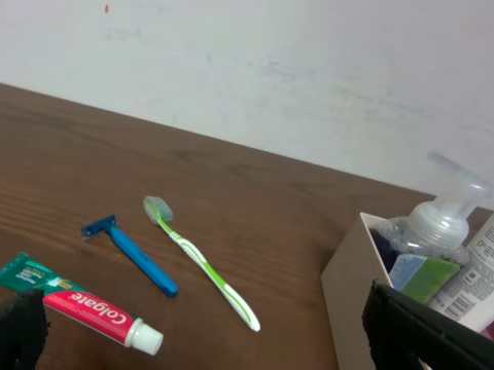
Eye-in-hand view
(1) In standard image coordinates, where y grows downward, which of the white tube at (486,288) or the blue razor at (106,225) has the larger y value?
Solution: The white tube.
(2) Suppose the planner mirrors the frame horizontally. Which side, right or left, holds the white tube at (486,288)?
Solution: Left.
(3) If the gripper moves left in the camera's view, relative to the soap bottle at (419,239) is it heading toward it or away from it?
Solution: Away from it.
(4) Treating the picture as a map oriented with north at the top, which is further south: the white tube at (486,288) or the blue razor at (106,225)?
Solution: The white tube.
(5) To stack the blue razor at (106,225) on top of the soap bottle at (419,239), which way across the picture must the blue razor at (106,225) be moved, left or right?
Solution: Right.
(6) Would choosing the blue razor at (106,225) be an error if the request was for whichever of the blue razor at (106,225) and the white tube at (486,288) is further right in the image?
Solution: Yes.
